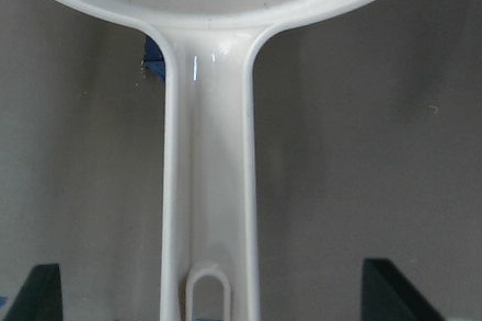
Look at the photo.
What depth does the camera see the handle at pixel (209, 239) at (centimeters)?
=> 17 centimetres.
